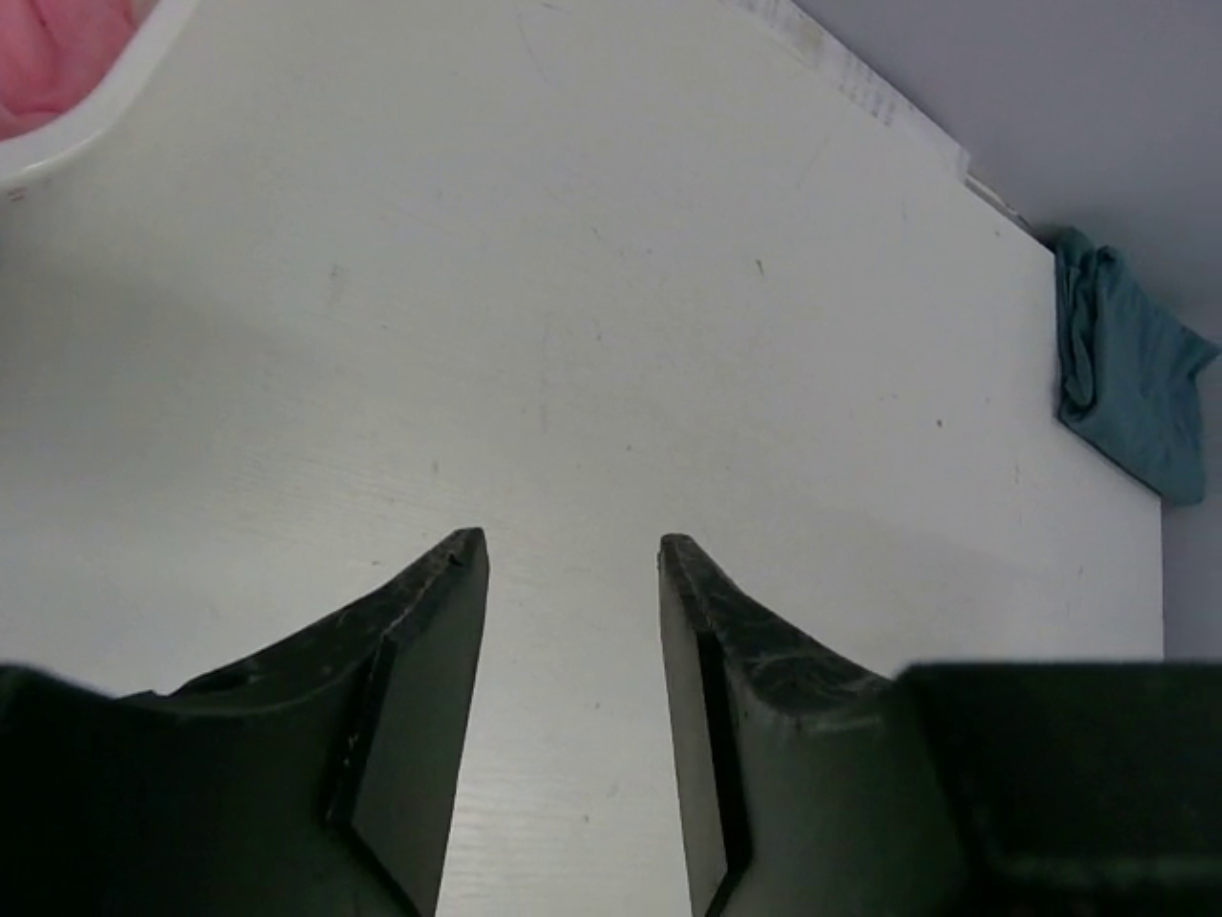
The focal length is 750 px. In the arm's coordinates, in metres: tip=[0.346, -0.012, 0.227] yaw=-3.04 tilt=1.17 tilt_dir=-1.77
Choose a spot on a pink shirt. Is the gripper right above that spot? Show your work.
Pink shirt: pixel (58, 48)
Going straight down, the gripper lands at: (315, 580)
Error right in the image ≈ -0.110 m
Error up in the image ≈ 0.183 m
Image right, in the arm's axes = (cos(yaw), sin(yaw)) = (cos(-3.04), sin(-3.04)) = (-0.995, -0.101)
Image up, in the arm's axes = (-sin(yaw), cos(yaw)) = (0.101, -0.995)
Move = error right · image right + error up · image up = -0.110 · (-0.995, -0.101) + 0.183 · (0.101, -0.995) = (0.128, -0.171) m
New position = tip + move = (0.346, -0.012) + (0.128, -0.171) = (0.474, -0.183) m
Length of the move = √(0.128² + (-0.171)²) = 0.214 m
Lined up (within 0.02 m)? 0.214 ≥ 0.02, so no
